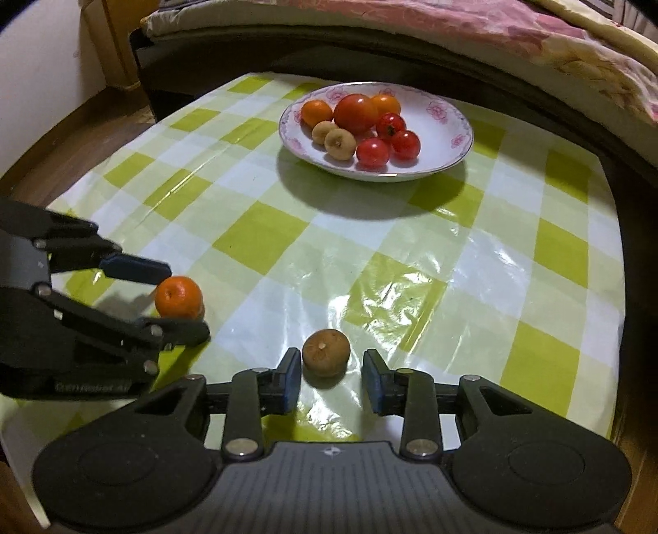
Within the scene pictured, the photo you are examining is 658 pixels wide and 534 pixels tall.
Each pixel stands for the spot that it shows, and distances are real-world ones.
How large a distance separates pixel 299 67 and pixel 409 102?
0.21 m

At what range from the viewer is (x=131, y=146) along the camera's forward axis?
1.035 feet

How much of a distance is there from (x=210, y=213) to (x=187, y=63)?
0.56 meters

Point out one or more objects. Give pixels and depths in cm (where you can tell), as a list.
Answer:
- brown round fruit (326,353): 13.5 cm
- pink blanket (534,37)
- wooden floor (82,136)

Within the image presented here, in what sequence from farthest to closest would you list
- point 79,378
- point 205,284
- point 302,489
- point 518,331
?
point 205,284 → point 518,331 → point 79,378 → point 302,489

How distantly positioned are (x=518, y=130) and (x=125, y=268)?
0.39 metres

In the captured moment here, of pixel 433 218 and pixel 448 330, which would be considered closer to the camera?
pixel 448 330

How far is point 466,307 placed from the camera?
0.18m

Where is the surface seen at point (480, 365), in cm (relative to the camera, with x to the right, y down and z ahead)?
(8.8, 4.8, 16.3)

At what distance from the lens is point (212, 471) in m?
0.05

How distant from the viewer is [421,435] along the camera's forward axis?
0.202ft

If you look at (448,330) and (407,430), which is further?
(448,330)

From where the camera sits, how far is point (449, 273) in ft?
0.65

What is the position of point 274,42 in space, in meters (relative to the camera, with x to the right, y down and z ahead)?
(-0.089, -0.378, 0.358)

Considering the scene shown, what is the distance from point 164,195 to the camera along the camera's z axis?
0.840 ft

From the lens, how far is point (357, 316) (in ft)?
0.61

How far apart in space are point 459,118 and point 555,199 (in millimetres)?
122

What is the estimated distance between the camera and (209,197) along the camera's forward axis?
0.25m
